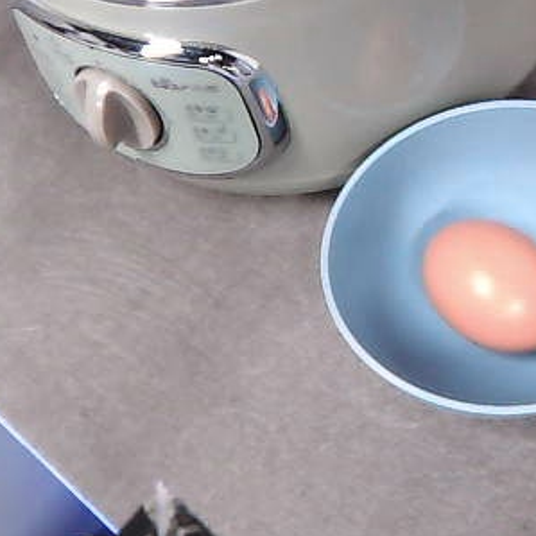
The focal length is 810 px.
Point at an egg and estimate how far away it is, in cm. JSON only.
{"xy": [495, 287], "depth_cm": 29.8}
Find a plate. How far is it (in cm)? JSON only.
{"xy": [393, 264], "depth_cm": 33.3}
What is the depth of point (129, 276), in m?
0.390
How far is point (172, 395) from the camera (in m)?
0.362
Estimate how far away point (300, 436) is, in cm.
33.9
